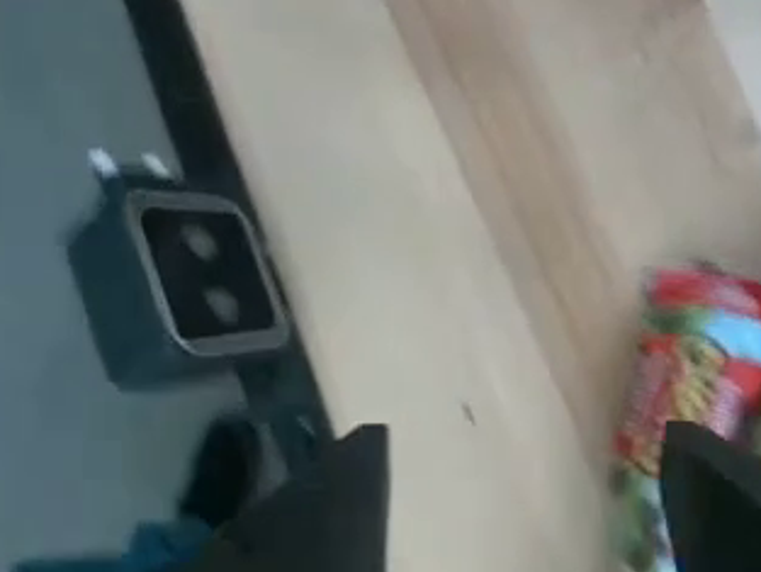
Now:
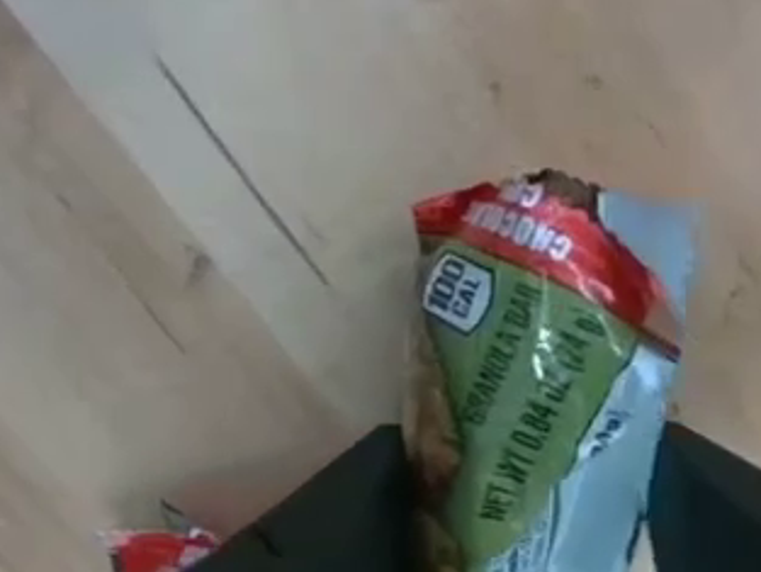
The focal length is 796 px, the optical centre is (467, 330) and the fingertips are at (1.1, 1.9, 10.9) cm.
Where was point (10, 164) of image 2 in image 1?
[664, 62]
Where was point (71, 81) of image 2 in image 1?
[715, 25]
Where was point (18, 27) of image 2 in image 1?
out of view
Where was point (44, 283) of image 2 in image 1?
[655, 128]
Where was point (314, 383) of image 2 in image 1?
out of view
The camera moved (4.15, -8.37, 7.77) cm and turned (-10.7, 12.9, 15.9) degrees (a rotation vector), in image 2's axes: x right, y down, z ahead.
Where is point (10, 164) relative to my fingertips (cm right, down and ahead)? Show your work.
Match in image 1: (664, 62)
Lens distortion: small
Without the rotation = (664, 62) rotated by (10.7, -12.9, -15.9) degrees = (385, -131)
Parallax in x = 385 - 10 = 375 px
Pixels from centre = 385 - 467 = -82 px
Depth = (focal length * move right - pixels from centre * move ahead) / parallax = (796 * 4.15 - (-82) * 7.77) / 375 = (3303.4 - (-637.14)) / 375 = 3940.54 / 375 = 10.5 cm
Right of the camera = (x - centre x) * depth / focal length = (10 - 467) * 10.5 / 796 = -6.0 cm
Down from the camera = (y - centre y) * depth / focal length = (164 - 330) * 10.5 / 796 = -2.2 cm
Offset = (right, down, depth) - fingertips = (-6.0, -2.2, 10.5) - (1.1, 1.9, 10.9) = (-7.1, -4.1, -0.4) cm
Between the fingers? no
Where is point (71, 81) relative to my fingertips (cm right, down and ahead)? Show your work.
Match in image 1: (715, 25)
Lens distortion: small
Without the rotation = (715, 25) rotated by (10.7, -12.9, -15.9) degrees = (426, -183)
Parallax in x = 426 - 71 = 355 px
Pixels from centre = 426 - 467 = -41 px
Depth = (focal length * move right - pixels from centre * move ahead) / parallax = (796 * 4.15 - (-41) * 7.77) / 355 = (3303.4 - (-318.57)) / 355 = 3621.97 / 355 = 10.2 cm
Right of the camera = (x - centre x) * depth / focal length = (71 - 467) * 10.2 / 796 = -5.1 cm
Down from the camera = (y - centre y) * depth / focal length = (81 - 330) * 10.2 / 796 = -3.2 cm
Offset = (right, down, depth) - fingertips = (-5.1, -3.2, 10.2) - (1.1, 1.9, 10.9) = (-6.2, -5.1, -0.7) cm
Between the fingers? no
